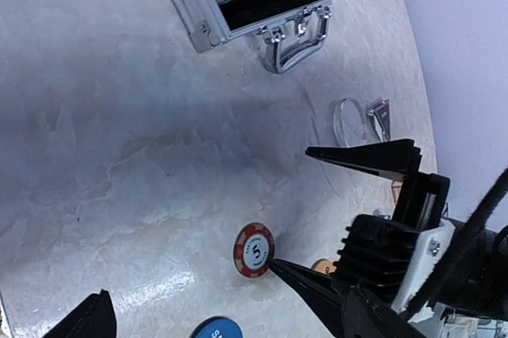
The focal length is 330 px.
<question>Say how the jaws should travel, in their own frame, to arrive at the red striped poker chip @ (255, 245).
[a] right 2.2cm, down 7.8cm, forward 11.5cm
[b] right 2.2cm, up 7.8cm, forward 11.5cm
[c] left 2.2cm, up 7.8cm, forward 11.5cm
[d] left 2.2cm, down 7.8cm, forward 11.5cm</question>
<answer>a</answer>
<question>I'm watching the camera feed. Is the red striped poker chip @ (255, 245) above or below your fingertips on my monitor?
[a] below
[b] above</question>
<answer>b</answer>
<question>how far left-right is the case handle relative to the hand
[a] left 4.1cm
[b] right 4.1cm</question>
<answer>b</answer>
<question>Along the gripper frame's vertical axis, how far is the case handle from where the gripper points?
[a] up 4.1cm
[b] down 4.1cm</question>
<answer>a</answer>
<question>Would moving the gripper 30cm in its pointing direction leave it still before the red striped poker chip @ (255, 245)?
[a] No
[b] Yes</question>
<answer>a</answer>
